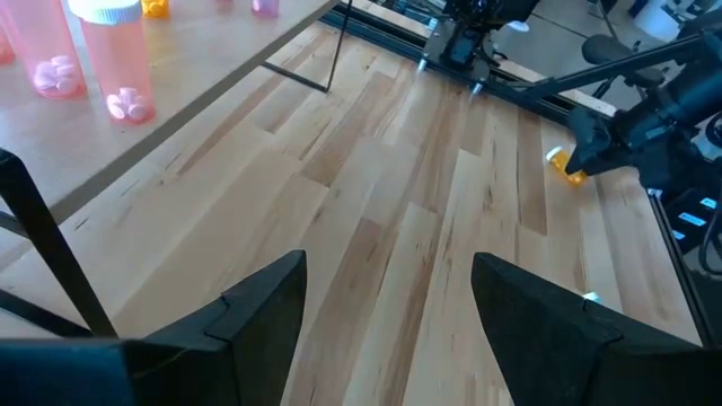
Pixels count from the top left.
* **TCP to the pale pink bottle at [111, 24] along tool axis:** 3.1 in
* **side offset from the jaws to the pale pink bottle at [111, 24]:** left 4.7 in
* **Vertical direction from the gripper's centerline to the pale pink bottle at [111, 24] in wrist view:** up
